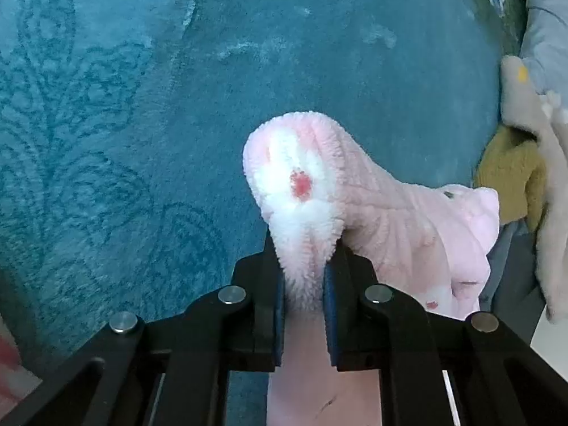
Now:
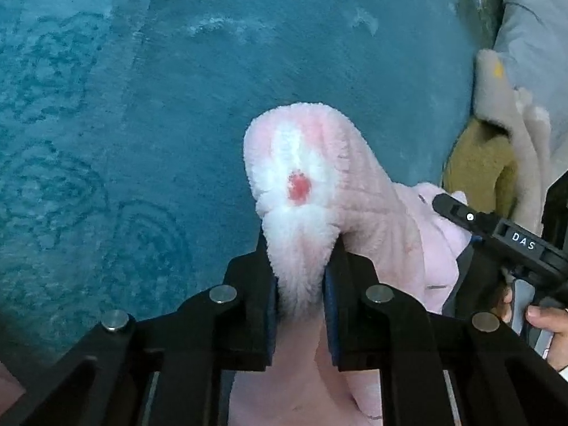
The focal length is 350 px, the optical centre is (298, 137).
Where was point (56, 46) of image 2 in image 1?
[105, 72]
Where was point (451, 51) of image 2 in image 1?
[473, 59]
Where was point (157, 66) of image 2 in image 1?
[192, 87]
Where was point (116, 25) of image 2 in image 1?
[156, 53]
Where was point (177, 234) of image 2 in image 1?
[214, 233]
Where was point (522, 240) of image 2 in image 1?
moved
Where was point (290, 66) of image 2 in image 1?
[311, 82]
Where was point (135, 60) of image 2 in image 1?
[172, 82]
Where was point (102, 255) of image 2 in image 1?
[147, 251]
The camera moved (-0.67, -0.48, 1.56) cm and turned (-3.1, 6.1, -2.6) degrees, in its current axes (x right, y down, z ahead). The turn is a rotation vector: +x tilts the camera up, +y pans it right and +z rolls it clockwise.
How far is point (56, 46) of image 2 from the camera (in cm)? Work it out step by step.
Match in image 1: (105, 72)
Lens distortion: too large to triangulate
Estimated depth ≈ 7.8 cm
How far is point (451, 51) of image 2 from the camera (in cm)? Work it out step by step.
Match in image 1: (473, 59)
Lens distortion: too large to triangulate
Estimated depth ≈ 37.9 cm
